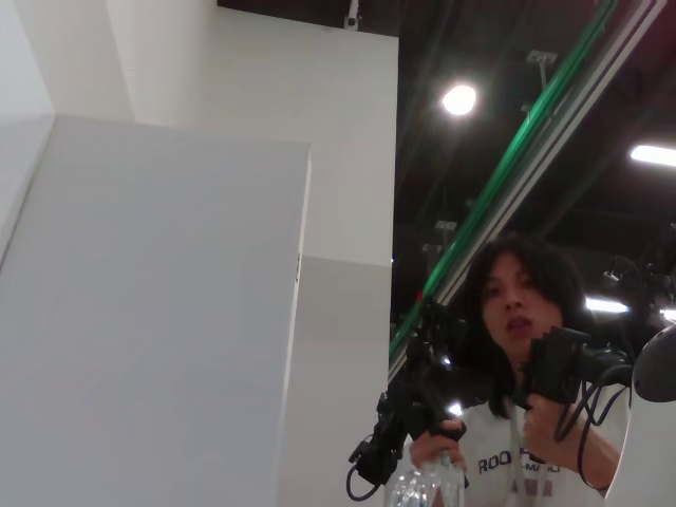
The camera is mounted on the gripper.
- camera to the point at <268, 437> distance pls
Use metres.
- Approximately 0.78 m.
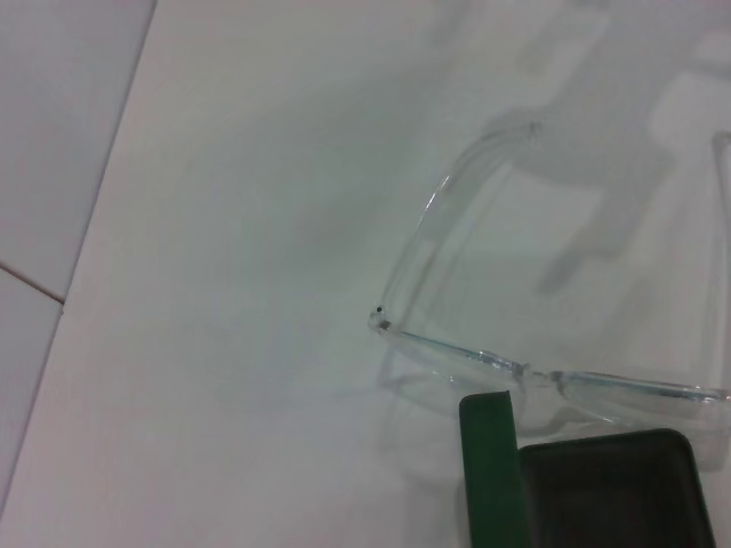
- camera to the point at <38, 314> distance pls
Use metres.
- Approximately 0.43 m.
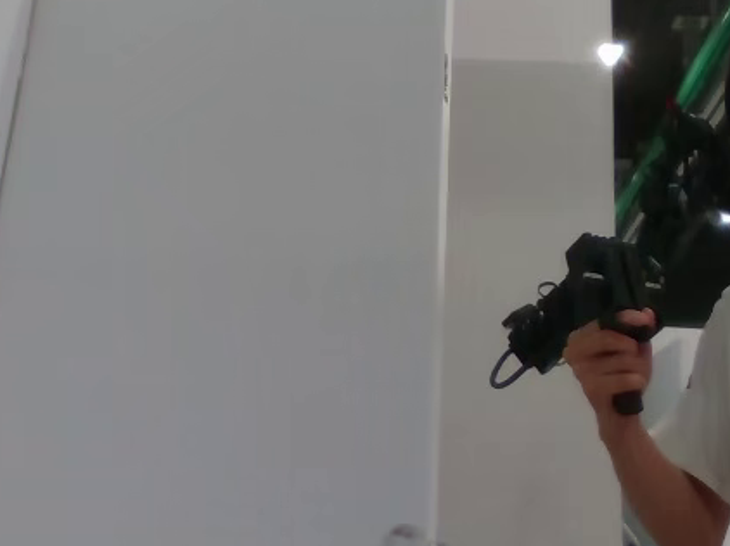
- camera to the point at <483, 294> distance pls
Use metres.
- Approximately 1.94 m.
